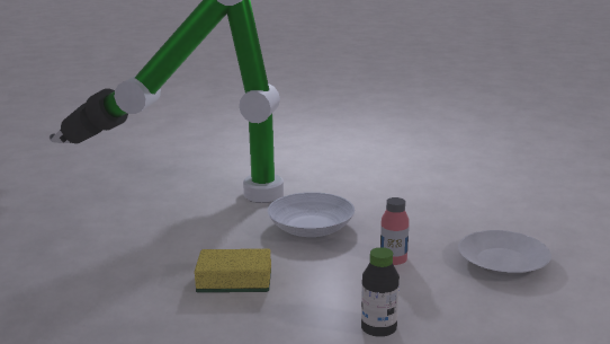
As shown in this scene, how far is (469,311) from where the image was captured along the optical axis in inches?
37.87

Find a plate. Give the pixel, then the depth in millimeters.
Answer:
(504,252), 1118 millimeters

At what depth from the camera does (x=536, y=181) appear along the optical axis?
1.412m

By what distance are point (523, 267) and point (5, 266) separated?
2.689ft

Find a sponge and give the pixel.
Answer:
[233, 271]

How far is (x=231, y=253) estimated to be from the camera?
3.479ft

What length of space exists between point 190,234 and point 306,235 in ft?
0.682

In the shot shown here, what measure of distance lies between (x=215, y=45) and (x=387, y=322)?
2029 mm

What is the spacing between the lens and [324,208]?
1265 mm

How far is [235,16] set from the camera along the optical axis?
1221 millimetres

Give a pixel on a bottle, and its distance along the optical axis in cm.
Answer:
(395, 229), 107.0 cm

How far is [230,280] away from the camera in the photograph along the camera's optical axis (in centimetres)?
101.5

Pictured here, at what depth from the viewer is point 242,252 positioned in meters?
1.063

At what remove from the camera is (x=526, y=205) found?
4.257 feet

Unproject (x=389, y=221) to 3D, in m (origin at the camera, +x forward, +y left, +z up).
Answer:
(1.070, -0.132, -0.077)

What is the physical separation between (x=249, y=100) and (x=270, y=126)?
0.220ft

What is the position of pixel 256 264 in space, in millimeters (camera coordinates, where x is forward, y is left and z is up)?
(1026, 73, -137)
